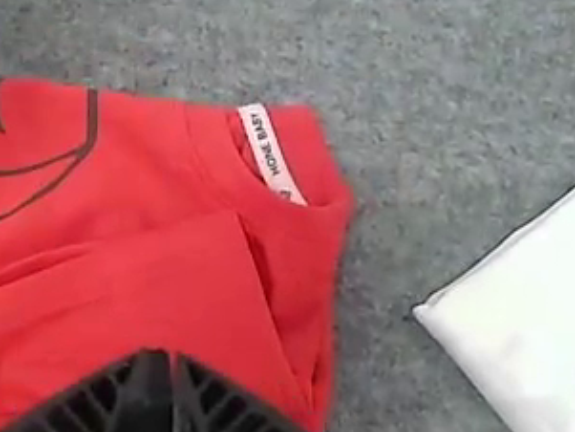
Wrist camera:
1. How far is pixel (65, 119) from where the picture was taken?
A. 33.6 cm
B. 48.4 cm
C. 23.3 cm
A
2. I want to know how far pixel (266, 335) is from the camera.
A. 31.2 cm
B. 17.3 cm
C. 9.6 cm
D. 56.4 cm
A
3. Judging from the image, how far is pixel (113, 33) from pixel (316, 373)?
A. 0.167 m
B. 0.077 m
A
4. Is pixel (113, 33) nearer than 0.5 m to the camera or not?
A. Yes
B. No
A
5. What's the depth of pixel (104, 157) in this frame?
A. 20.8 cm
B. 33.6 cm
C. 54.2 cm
B
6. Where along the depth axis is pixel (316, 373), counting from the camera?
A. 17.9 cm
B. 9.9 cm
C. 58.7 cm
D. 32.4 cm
D
